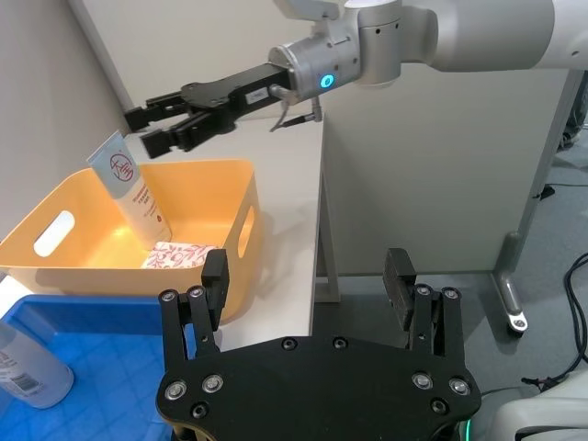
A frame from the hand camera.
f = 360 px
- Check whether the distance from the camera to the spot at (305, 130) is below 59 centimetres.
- No
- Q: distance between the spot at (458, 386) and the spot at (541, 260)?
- roughly 1.387 metres
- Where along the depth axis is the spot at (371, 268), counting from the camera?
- Looks like 1.182 metres.
